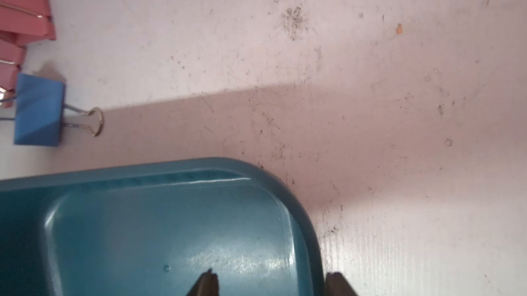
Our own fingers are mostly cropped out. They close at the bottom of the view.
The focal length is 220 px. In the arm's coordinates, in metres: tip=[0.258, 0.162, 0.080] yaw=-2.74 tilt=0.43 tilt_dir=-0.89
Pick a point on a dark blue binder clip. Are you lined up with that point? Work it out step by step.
Dark blue binder clip: pixel (39, 97)
Going straight down, the gripper lands at: (290, 227)
Offset right in the picture: about -0.203 m
Offset up in the picture: about 0.090 m
Picture right, in the arm's axes = (cos(yaw), sin(yaw)) = (cos(-2.74), sin(-2.74)) = (-0.920, -0.391)
Picture up, in the arm's axes = (-sin(yaw), cos(yaw)) = (0.391, -0.920)
Move = offset right * picture right + offset up * picture up = -0.203 * (-0.920, -0.391) + 0.090 * (0.391, -0.920) = (0.222, -0.003) m
Goal = tip + move = (0.258, 0.162) + (0.222, -0.003) = (0.480, 0.159) m
Length of the move = sqrt(0.222^2 + (-0.003)^2) = 0.222 m
Lined up (within 0.02 m)? 0.222 >= 0.02, so no
